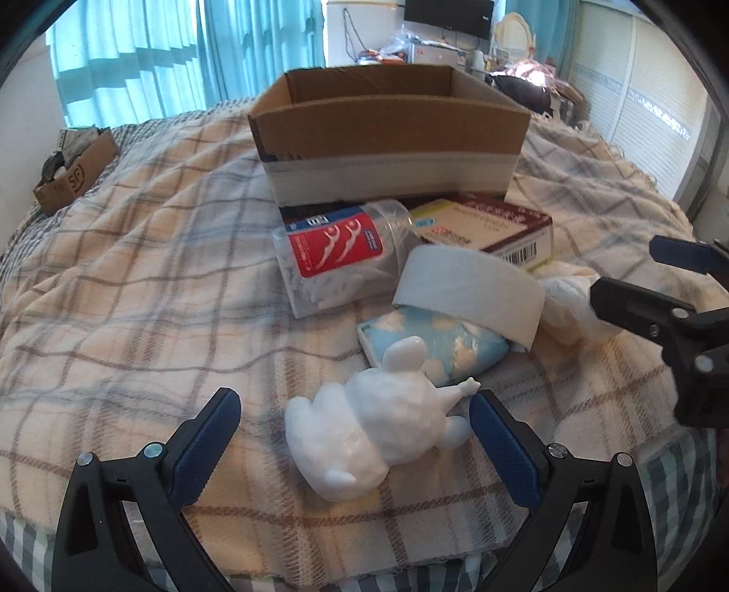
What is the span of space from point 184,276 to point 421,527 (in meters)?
0.240

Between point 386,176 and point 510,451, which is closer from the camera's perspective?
point 510,451

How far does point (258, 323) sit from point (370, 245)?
0.287ft

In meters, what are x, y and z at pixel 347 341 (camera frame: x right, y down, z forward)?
(-0.003, 0.018, 0.167)

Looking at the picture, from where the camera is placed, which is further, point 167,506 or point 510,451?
point 510,451

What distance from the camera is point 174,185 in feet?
0.844

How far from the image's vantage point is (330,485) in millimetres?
84

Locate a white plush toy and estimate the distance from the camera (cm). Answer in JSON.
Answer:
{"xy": [374, 437], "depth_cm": 9.4}

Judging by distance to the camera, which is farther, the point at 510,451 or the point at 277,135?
the point at 277,135

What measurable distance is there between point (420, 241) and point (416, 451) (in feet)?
0.402

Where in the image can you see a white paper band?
[469, 292]

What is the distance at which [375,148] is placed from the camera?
0.176 m

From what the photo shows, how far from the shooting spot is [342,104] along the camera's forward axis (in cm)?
14.7

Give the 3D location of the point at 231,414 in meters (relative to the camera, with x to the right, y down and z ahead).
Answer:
(-0.049, 0.041, 0.100)

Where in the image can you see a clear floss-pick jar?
(337, 260)

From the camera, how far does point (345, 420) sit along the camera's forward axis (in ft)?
0.321

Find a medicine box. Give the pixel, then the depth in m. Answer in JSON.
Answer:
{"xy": [492, 226], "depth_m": 0.143}

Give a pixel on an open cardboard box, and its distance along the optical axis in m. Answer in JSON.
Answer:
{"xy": [387, 123], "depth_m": 0.160}

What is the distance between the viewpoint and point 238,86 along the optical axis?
1.537 meters

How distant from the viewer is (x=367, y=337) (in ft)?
0.493

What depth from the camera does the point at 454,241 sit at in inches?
5.65

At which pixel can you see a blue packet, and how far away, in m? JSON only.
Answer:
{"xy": [451, 351], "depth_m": 0.129}

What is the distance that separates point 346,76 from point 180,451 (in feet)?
1.243
